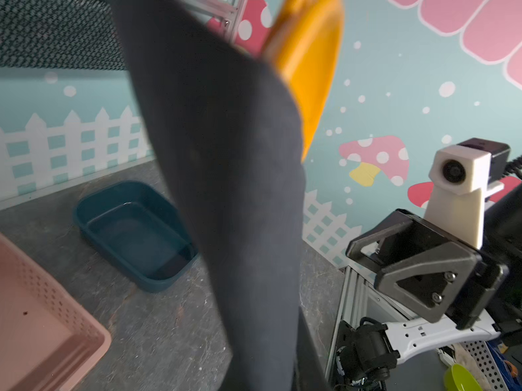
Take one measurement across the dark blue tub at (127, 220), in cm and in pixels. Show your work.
Real size: about 24.1 cm
Edge pixels: (98, 191), (181, 274)
Size in pixels = sqrt((181 - 98)^2 + (274 - 191)^2) = 117 px
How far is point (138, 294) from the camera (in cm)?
43.7
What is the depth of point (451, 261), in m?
0.174
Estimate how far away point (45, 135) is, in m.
0.452
